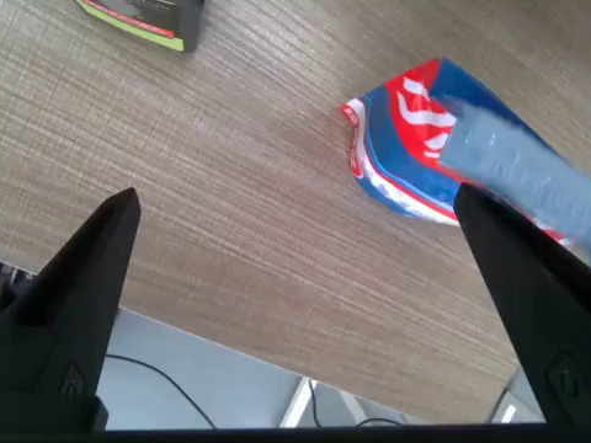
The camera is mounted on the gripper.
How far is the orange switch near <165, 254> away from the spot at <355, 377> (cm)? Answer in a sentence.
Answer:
I can't spot any orange switch.
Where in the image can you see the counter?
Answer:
<117, 147>
